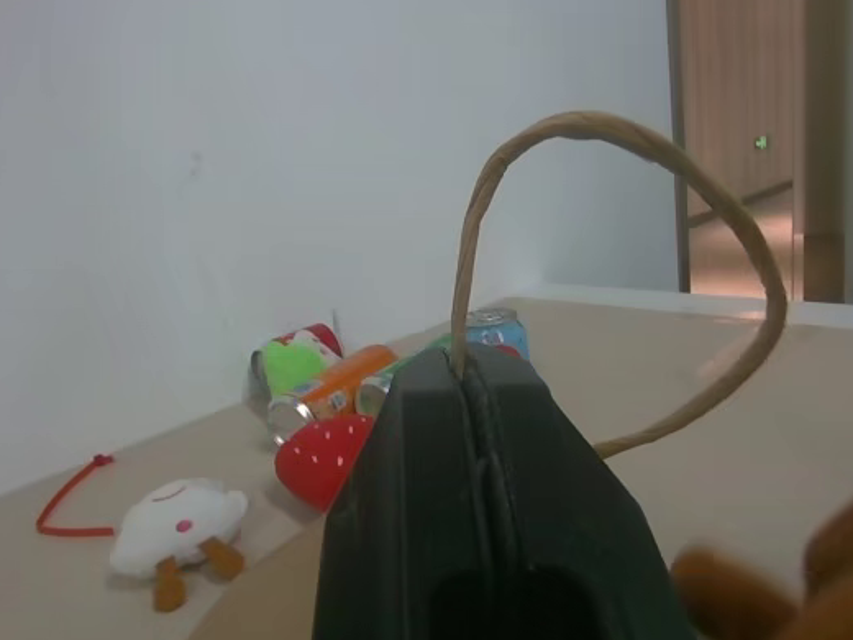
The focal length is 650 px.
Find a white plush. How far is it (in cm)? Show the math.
Location: (189, 512)
Edges: (115, 544), (247, 503)
Size in pixels = √((247 - 115)² + (544 - 503)²) = 138 px
Physical size ≈ 8.6 cm
Depth = focal length · physical size / size in pixels = 650 · 8.6 / 138 = 40.5 cm
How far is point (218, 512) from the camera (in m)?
0.425
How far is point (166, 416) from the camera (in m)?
0.674
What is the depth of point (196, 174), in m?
0.672
